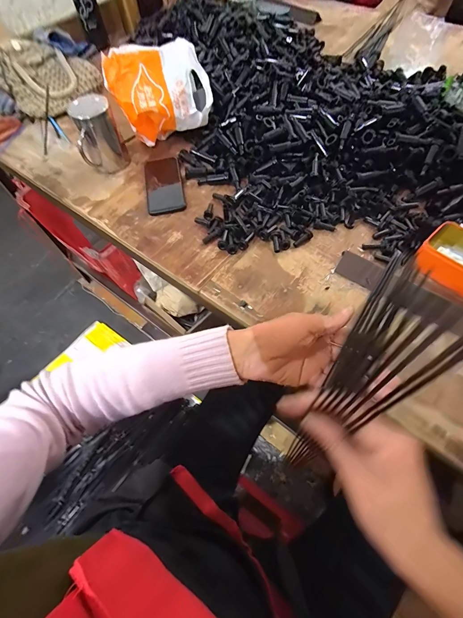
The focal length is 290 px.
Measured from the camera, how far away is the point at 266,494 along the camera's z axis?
955 mm

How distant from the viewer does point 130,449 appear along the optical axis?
969 millimetres

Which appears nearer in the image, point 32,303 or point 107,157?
point 107,157

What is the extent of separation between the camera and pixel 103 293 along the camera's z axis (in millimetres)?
1388

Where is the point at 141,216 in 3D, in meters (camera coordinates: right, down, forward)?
(-0.175, -0.180, 0.573)

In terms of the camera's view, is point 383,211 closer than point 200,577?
No

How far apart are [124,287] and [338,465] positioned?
1.110m

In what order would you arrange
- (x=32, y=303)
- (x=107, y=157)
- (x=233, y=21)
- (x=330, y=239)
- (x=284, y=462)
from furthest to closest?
1. (x=32, y=303)
2. (x=284, y=462)
3. (x=233, y=21)
4. (x=107, y=157)
5. (x=330, y=239)

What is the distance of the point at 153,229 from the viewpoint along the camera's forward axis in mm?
556

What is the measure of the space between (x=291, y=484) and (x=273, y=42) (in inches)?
49.48

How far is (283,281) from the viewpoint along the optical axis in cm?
48.6

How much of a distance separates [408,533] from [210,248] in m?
0.445

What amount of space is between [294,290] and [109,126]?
481 mm

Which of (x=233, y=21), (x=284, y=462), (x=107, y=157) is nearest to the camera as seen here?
(x=107, y=157)

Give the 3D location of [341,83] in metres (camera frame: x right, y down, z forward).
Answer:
(0.244, -0.501, 0.653)

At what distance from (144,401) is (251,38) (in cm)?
90.4

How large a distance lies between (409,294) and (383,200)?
192 mm

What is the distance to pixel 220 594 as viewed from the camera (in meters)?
0.389

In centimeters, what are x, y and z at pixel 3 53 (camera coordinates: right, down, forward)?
(-53.8, -60.2, 69.4)

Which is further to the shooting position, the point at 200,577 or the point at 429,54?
the point at 429,54

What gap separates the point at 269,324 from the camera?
0.943 feet

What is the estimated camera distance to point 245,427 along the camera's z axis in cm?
50.1

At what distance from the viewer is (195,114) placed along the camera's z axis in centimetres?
60.8
